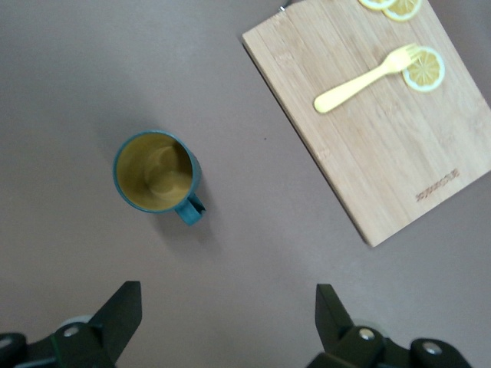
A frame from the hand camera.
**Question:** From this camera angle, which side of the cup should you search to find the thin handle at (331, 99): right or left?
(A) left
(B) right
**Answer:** B

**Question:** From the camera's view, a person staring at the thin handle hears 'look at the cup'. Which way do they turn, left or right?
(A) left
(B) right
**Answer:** A

